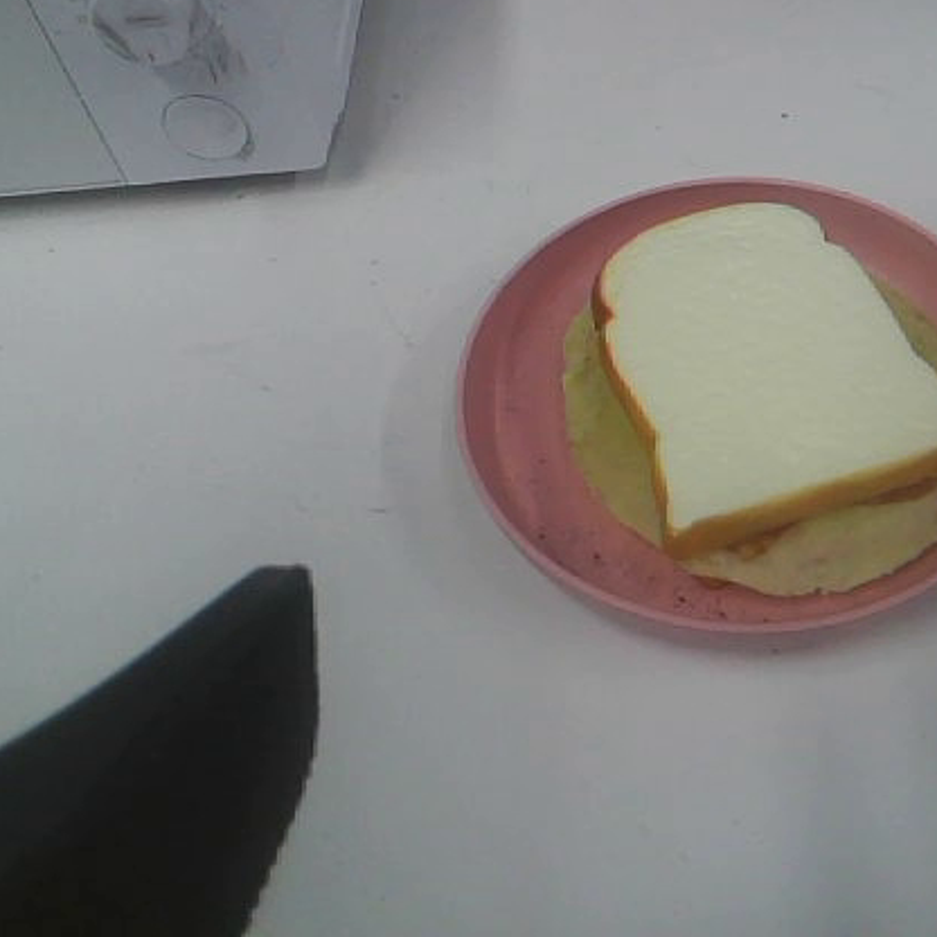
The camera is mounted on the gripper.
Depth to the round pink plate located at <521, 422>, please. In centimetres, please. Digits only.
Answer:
42.9
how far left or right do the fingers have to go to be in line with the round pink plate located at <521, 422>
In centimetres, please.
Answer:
left: 3.9
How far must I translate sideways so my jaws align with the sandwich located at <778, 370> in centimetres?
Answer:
right: 5.3
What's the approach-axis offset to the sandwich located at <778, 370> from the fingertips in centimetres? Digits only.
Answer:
25.3
